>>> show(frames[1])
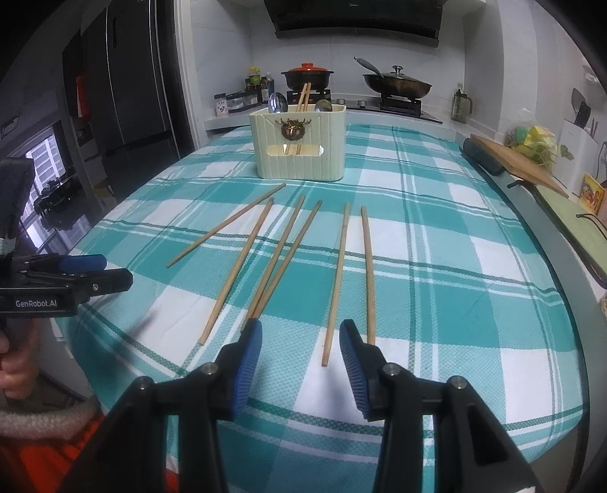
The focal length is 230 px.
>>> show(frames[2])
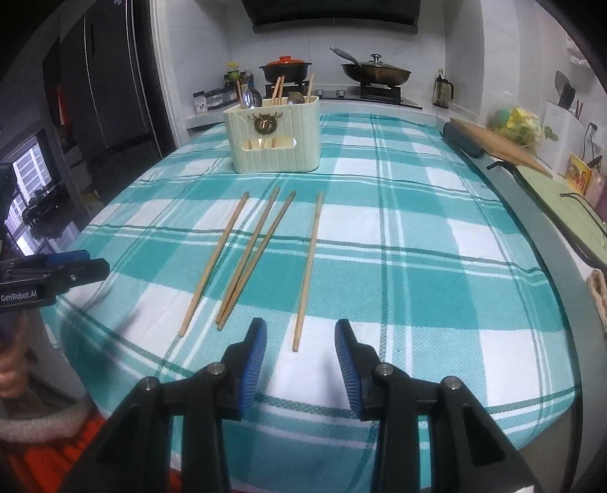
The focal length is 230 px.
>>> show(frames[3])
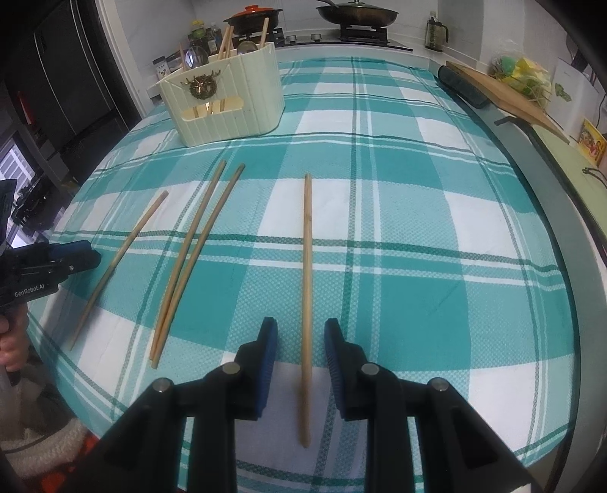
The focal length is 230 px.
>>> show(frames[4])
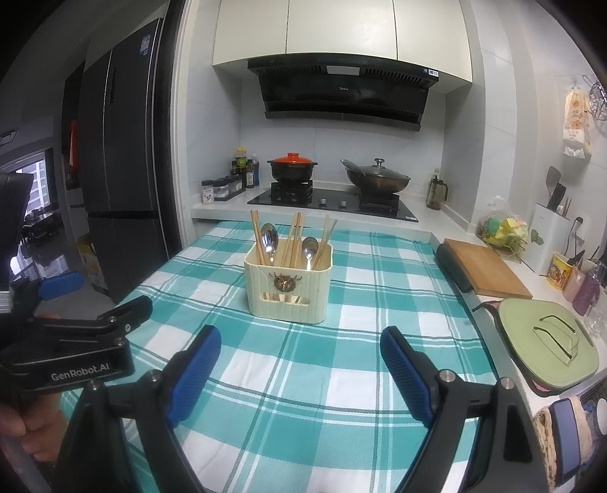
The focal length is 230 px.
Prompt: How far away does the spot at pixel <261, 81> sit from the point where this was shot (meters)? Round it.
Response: 0.94

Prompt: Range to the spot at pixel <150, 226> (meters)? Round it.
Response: 0.98

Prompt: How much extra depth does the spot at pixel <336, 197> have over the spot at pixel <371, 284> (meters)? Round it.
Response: 0.57

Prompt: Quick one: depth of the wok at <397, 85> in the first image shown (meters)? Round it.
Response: 0.69

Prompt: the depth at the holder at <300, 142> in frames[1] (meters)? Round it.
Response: 0.35

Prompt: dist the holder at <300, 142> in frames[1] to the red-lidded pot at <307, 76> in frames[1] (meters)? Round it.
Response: 0.79

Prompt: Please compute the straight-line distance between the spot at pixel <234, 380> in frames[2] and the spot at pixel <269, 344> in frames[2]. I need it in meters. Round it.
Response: 0.11

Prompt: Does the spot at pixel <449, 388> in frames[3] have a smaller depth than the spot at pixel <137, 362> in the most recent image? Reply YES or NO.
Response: YES

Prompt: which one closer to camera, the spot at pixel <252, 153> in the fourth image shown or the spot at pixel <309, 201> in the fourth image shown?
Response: spot at pixel <309, 201> in the fourth image shown

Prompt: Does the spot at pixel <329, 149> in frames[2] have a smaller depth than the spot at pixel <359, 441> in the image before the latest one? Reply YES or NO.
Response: NO

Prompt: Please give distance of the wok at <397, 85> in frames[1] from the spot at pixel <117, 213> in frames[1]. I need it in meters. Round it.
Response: 1.06

